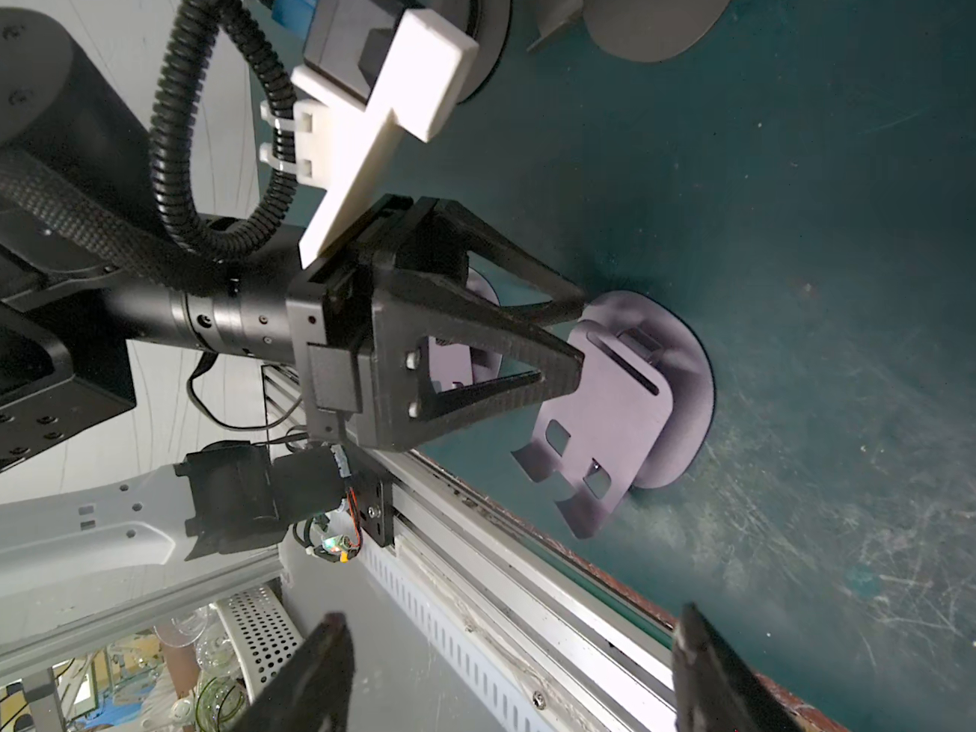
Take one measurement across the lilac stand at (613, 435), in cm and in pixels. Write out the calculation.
Real span: about 11.8 cm
Opposite edges: (570, 527), (672, 314)
Apparent span = sqrt((672 - 570)^2 + (527 - 314)^2) = 236 px
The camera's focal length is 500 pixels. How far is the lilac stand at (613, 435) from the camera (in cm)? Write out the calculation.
Depth = focal length * real span / apparent span = 500 * 11.8 / 236 = 25.0 cm
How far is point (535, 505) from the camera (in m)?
0.309
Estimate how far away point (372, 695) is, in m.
0.556
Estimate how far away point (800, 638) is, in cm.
19.4
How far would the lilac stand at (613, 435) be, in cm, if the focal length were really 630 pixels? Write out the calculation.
Depth = focal length * real span / apparent span = 630 * 11.8 / 236 = 31.5 cm
